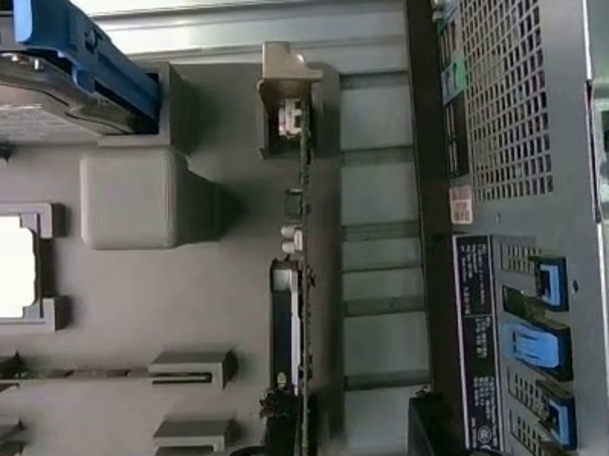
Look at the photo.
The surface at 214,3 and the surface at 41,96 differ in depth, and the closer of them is the surface at 41,96.
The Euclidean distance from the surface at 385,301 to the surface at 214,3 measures 179 mm.
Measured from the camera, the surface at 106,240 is 172 mm away.
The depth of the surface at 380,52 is 313 mm.
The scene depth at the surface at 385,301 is 315 mm.
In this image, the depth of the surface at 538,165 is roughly 183 mm.
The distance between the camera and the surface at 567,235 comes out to 164 mm.
